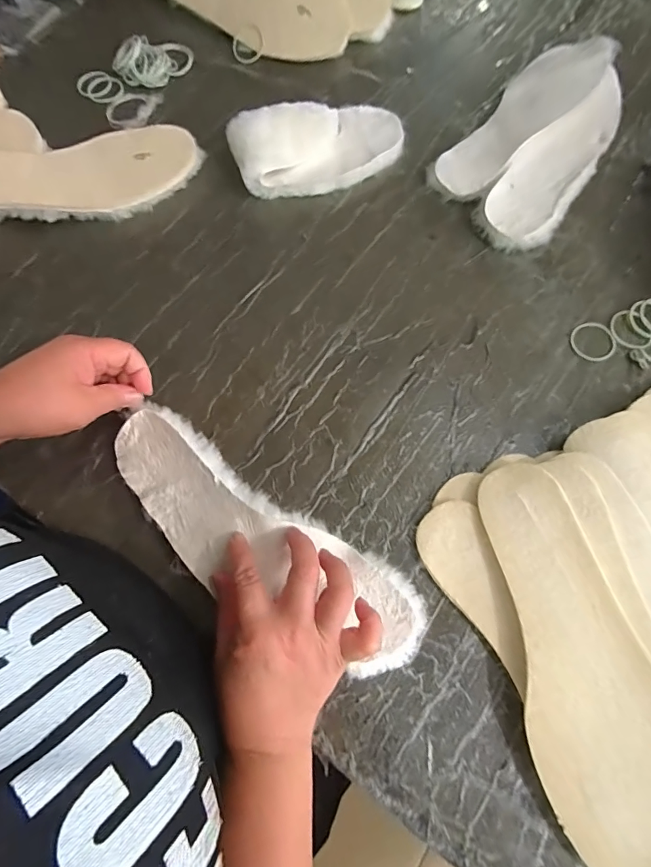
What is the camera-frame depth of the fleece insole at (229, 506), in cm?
33.9
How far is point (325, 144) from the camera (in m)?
0.449
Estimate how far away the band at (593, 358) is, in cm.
41.6
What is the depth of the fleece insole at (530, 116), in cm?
48.2
